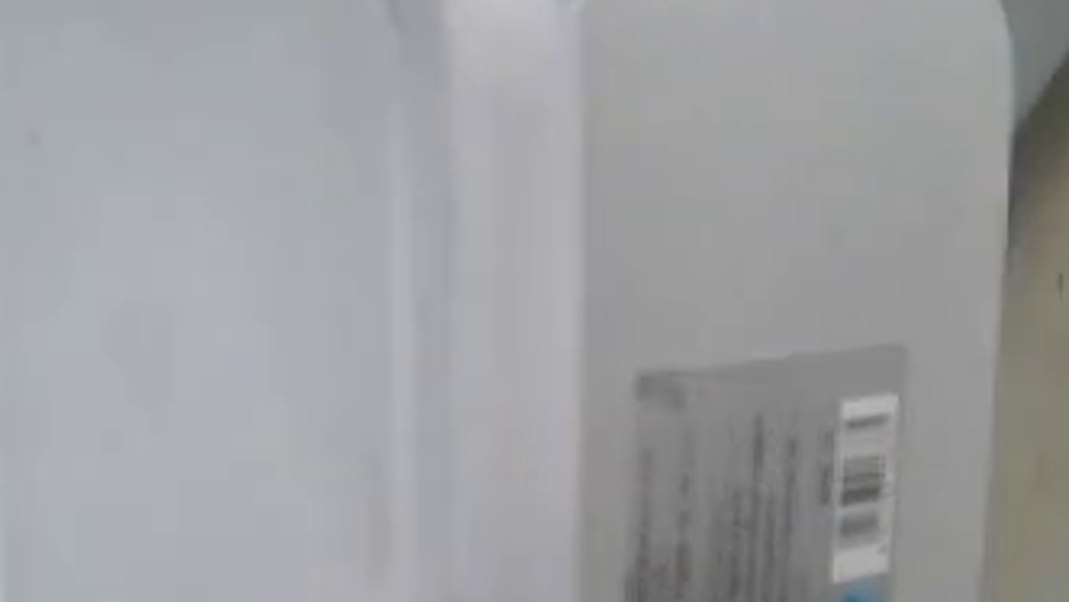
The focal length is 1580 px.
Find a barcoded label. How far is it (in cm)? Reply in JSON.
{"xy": [867, 442], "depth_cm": 14.6}
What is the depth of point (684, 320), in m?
0.126
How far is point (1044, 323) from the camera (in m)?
0.376
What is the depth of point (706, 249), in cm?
12.8
